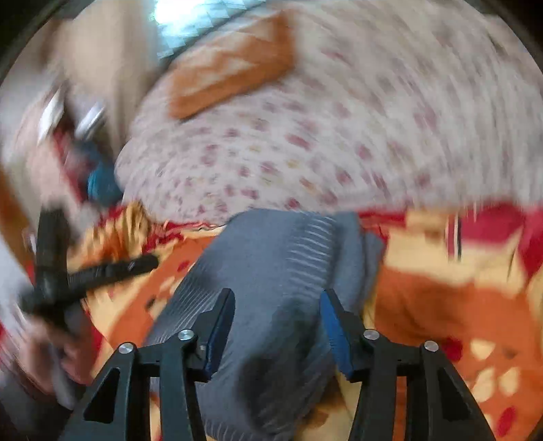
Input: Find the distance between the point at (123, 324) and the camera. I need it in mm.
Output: 293
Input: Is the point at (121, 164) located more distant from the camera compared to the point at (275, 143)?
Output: yes
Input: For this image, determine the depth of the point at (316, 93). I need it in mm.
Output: 380
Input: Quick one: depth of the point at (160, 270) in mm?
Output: 419
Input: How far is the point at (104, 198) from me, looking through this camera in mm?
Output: 915
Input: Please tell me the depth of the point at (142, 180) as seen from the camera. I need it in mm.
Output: 698
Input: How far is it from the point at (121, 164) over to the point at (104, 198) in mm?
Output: 311
